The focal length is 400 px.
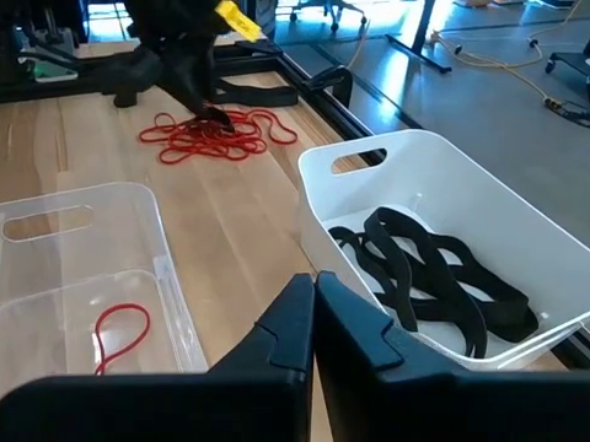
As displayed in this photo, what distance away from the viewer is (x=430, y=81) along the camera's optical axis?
2897mm

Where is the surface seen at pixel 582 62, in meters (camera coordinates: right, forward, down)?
(2.137, 3.044, -1.188)

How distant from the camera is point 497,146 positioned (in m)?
2.276

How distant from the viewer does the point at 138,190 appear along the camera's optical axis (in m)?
0.269

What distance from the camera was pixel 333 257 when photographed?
0.287 meters

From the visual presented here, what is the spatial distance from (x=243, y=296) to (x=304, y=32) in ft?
11.713

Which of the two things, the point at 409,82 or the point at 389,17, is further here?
the point at 389,17

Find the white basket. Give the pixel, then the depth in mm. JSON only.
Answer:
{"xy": [456, 210], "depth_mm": 351}

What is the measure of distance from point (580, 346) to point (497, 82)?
3.176 m

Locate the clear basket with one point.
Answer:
[25,246]

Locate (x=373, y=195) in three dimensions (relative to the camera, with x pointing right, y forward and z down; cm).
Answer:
(7.3, 37.8, -2.4)

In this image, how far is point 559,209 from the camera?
1890mm

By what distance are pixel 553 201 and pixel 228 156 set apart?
1977mm

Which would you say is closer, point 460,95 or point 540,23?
point 460,95

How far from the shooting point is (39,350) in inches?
10.13

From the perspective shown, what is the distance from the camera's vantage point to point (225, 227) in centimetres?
36.0

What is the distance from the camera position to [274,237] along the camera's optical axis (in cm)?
35.7

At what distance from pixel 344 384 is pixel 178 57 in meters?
0.357

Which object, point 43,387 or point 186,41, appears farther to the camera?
point 186,41
